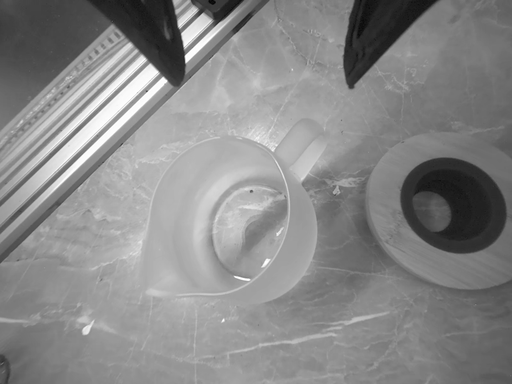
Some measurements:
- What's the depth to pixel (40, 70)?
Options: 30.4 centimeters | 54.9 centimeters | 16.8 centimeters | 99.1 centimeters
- 30.4 centimeters
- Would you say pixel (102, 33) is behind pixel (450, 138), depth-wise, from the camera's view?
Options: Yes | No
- Yes
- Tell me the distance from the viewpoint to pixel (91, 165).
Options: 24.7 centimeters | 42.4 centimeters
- 24.7 centimeters
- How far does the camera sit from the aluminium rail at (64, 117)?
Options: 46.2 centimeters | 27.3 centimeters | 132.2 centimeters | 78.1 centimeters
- 27.3 centimeters
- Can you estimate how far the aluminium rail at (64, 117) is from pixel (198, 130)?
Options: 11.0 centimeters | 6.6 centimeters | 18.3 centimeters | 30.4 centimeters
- 18.3 centimeters
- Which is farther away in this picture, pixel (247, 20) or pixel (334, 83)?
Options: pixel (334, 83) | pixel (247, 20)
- pixel (247, 20)
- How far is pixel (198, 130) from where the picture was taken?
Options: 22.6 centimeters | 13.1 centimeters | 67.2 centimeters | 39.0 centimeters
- 22.6 centimeters
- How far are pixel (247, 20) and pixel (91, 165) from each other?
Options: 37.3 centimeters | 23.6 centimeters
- 23.6 centimeters
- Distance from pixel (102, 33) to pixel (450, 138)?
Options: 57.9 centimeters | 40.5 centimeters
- 40.5 centimeters
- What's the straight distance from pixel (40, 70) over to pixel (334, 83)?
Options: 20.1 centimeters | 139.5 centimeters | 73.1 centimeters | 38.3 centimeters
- 38.3 centimeters
